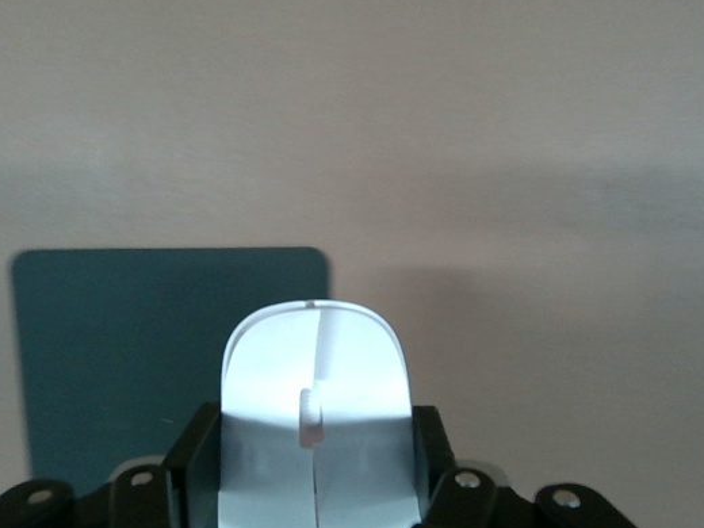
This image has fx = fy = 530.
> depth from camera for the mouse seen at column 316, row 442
143 mm
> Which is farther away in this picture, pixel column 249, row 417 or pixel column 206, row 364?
pixel column 206, row 364
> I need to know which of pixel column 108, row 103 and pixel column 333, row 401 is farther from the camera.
pixel column 108, row 103
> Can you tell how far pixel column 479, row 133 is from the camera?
247 mm
